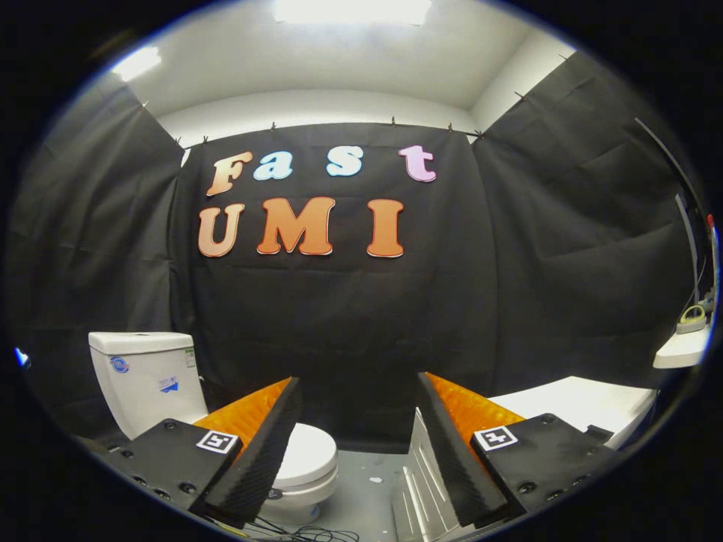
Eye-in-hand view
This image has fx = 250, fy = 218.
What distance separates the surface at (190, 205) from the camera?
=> It's about 135.2 cm away.
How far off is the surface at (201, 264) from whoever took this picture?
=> Around 126.8 cm.
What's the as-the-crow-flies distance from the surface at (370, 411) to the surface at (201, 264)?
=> Just about 135.1 cm.
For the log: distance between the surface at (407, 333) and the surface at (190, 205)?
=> Roughly 166.5 cm in a straight line.
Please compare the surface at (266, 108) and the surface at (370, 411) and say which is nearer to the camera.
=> The surface at (370, 411) is closer.
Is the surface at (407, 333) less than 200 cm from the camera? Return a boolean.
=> true
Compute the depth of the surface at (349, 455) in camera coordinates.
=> Roughly 95.5 cm.
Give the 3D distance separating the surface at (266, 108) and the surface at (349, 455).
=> Roughly 294.1 cm.
